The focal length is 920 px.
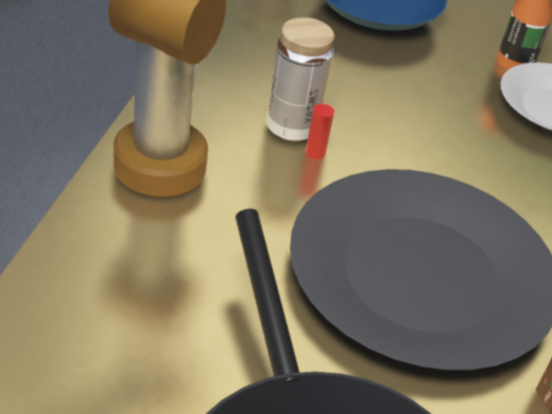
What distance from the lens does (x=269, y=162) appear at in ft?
3.309

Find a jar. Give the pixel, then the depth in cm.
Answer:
(299, 77), 97.7 cm

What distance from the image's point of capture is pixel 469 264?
0.923 metres

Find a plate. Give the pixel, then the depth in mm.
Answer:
(425, 269), 910 mm

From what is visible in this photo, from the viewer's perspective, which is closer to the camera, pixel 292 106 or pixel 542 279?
pixel 542 279

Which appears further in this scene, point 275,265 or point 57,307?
point 275,265

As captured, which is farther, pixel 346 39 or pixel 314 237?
pixel 346 39

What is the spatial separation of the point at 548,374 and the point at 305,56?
0.403 meters

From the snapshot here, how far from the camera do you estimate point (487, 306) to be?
883 millimetres

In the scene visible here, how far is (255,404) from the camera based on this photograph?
73.5 cm

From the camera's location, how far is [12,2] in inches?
104.27

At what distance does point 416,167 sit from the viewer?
3.392 feet

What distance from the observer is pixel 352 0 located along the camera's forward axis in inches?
50.64

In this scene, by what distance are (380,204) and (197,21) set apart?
28.2 cm

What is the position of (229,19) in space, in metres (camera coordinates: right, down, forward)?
(-0.061, -0.247, 1.216)

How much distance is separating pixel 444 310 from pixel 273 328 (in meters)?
0.192

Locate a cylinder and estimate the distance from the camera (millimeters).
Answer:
(319, 131), 997 millimeters

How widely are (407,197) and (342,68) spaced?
255 millimetres

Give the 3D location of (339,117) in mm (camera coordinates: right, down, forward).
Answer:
(75, -105, 1086)

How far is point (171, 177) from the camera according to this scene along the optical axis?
926mm
